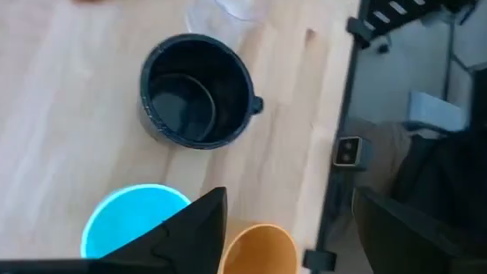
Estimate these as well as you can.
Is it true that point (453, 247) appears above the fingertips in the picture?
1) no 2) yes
1
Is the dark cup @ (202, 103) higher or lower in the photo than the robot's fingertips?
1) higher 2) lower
1
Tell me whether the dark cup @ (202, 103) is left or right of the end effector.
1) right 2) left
2
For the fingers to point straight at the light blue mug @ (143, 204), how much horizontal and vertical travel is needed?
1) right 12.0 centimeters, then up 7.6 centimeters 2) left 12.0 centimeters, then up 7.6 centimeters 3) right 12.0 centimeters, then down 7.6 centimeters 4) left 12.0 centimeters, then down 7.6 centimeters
4
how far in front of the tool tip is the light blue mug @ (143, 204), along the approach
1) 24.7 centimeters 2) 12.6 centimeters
2
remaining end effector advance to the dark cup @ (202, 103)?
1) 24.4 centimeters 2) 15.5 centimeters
1
